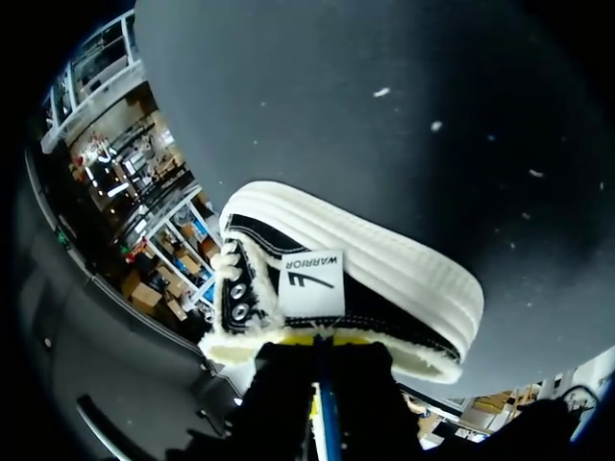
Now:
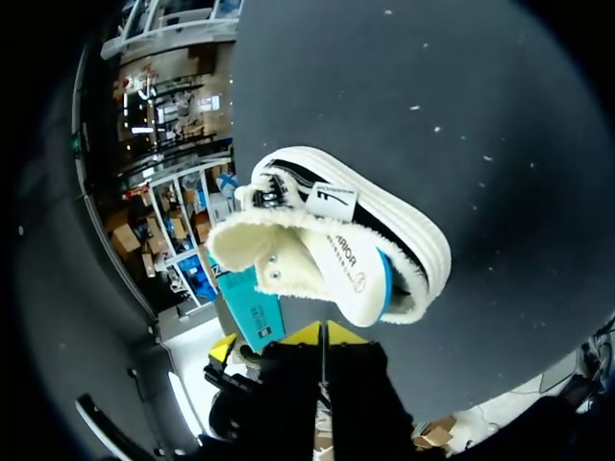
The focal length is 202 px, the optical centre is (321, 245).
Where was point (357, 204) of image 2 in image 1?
[347, 275]
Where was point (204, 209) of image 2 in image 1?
[206, 236]
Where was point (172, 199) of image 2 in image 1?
[172, 240]
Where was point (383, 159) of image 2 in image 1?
[363, 186]
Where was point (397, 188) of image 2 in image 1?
[395, 223]
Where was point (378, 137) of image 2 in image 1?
[342, 155]
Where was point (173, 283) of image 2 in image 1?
[206, 315]
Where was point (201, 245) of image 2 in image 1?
hidden
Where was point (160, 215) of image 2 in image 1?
[168, 260]
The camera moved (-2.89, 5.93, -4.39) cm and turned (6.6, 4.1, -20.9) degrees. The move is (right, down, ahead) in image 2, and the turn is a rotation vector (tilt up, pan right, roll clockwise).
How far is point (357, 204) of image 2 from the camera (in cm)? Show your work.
In image 1: (347, 275)
Lens distortion: small
Without the rotation = (347, 275) rotated by (-6.6, -4.1, 20.9) degrees = (316, 304)
Parallax in y = 304 - 204 = 100 px
Pixels from centre = 304 - 245 = 59 px
Depth = (focal length × move down - pixels from centre × move ahead) / parallax = (202 × 5.93 - 59 × (-4.39)) / 100 = (1197.86 - (-259.01)) / 100 = 1456.87 / 100 = 14.6 cm
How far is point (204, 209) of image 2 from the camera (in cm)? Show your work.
In image 1: (206, 236)
Lens distortion: too large to triangulate
Estimated depth ≈ 257.6 cm
